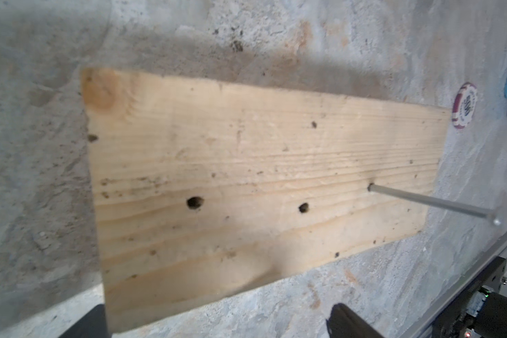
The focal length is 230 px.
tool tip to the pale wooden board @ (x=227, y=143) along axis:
1.3 cm
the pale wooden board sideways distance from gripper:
right by 0.2 cm
